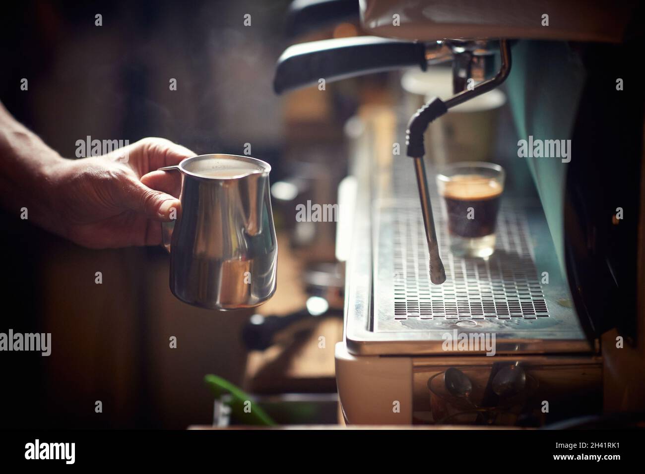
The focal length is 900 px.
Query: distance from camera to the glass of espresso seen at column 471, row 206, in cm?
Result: 88 cm
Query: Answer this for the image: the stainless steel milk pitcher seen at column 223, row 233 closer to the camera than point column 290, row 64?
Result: yes
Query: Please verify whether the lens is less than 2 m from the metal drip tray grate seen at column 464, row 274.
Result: yes
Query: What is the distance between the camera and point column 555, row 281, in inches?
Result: 32 in
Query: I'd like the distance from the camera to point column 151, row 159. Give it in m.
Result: 0.80 m
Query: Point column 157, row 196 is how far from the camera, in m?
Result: 0.74 m
